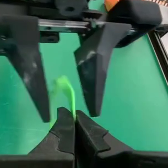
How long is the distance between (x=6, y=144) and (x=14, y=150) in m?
0.015

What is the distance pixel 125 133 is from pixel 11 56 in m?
0.289

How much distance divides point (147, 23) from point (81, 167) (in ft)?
0.472

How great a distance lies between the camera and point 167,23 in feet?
9.193

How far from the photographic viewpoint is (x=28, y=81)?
12.9 centimetres

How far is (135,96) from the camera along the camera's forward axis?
43.6 centimetres

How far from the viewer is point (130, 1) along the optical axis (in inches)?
6.48

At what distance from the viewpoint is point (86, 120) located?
0.090 metres

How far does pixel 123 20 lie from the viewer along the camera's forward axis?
17.5 cm

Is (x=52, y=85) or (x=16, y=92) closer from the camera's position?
(x=16, y=92)

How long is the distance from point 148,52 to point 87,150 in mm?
525

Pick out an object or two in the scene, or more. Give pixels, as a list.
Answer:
- green rubber band (64, 91)

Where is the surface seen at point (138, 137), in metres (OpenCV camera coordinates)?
(0.108, 0.109, 0.380)

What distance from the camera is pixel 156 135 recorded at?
1.337 ft

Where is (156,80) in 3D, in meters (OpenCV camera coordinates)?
(0.188, -0.010, 0.505)

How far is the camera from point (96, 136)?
0.073 meters

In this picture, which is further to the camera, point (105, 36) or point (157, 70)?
point (157, 70)
